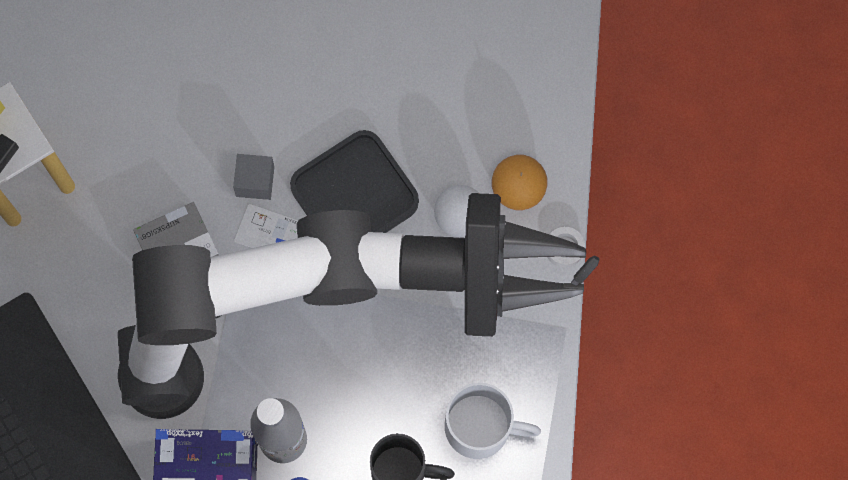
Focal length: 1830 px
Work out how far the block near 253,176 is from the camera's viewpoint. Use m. 2.32
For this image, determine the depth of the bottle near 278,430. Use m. 2.10
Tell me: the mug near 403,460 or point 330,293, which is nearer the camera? point 330,293
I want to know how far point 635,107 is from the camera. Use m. 3.05
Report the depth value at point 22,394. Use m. 2.28
